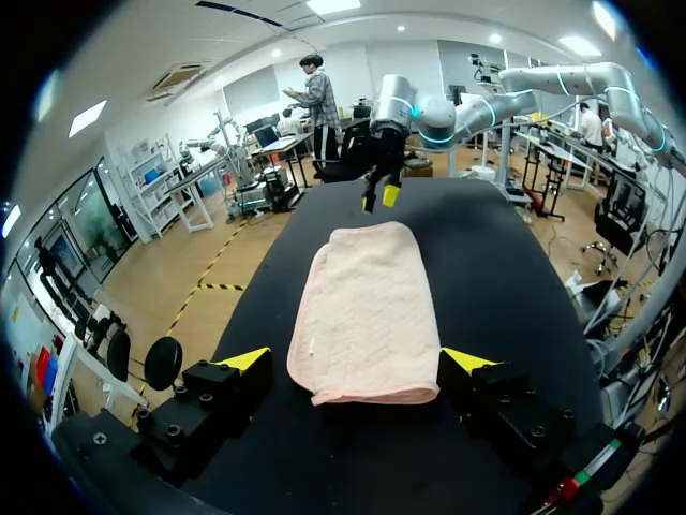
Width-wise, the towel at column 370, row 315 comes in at 22.2 cm.
